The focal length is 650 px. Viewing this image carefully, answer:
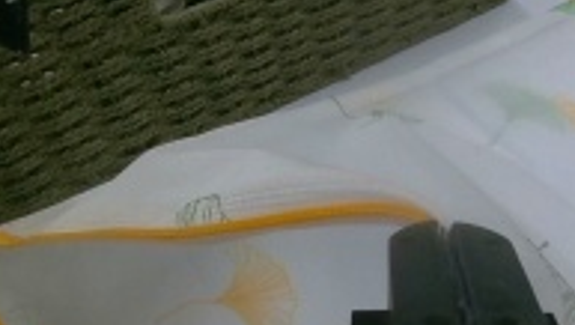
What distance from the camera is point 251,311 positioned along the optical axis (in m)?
0.28

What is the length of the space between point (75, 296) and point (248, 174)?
0.324 feet

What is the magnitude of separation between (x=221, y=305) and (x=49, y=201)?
112mm

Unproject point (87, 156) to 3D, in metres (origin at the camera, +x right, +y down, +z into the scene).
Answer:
(-0.096, -0.002, 0.340)

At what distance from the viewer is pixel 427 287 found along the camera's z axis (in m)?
0.09

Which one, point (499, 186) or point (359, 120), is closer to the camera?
point (499, 186)

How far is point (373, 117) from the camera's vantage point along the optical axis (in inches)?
14.32

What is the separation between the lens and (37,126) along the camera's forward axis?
320mm

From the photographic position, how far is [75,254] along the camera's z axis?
0.32m

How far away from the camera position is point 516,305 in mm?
80

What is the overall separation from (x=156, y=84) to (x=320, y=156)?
0.288 feet

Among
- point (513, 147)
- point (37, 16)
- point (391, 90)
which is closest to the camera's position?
point (37, 16)

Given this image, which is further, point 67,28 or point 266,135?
point 266,135

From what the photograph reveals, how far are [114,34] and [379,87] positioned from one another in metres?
0.15

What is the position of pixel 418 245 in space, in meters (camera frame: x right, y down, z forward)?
(0.022, 0.014, 0.107)

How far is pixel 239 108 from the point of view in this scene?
1.213 ft

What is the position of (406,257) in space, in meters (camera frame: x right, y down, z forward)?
(0.019, 0.015, 0.099)

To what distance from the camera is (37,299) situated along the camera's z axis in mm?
305

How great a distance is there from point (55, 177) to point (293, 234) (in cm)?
12.1

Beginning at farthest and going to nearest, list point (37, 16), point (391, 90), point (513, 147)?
point (391, 90)
point (513, 147)
point (37, 16)

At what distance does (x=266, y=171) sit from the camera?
338mm

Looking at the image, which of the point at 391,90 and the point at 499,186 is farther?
the point at 391,90
